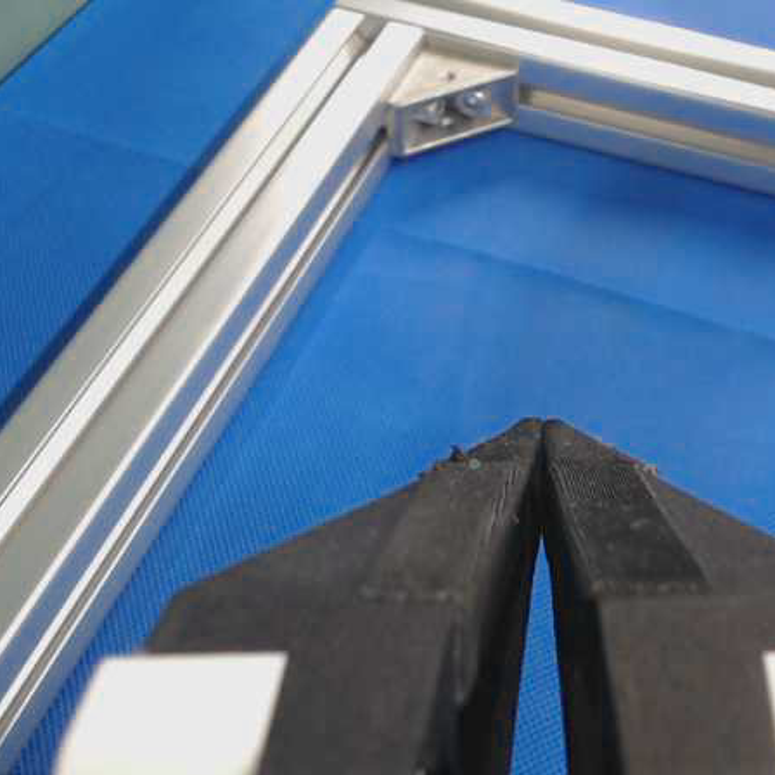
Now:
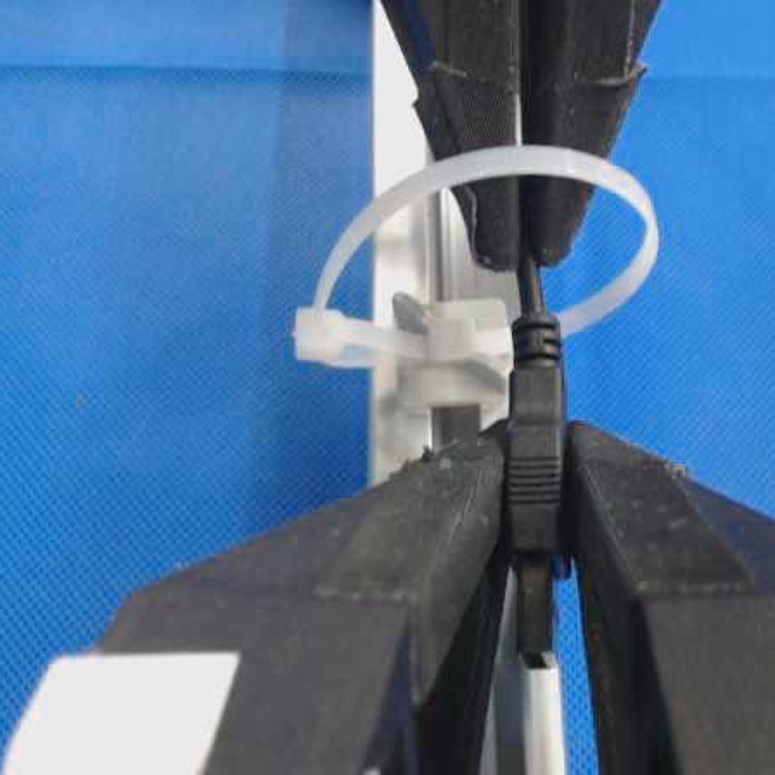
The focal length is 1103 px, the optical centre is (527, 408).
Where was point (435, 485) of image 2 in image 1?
on the gripper
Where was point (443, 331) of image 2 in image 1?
out of view
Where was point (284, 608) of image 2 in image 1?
on the gripper
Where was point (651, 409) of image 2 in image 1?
out of view
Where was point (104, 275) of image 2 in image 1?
out of view
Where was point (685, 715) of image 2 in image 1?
on the gripper
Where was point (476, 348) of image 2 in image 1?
out of view
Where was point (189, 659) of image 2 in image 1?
on the gripper
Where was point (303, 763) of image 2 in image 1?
on the gripper
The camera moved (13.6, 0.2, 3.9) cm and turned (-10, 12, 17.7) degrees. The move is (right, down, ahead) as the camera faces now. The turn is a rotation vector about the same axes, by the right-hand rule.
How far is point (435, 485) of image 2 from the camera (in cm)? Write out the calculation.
Match in image 1: it moves with the camera, so can't triangulate
Depth ≈ 11.2 cm
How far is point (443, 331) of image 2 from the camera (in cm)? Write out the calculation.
Match in image 1: out of view, so can't triangulate
Depth ≈ 18.7 cm
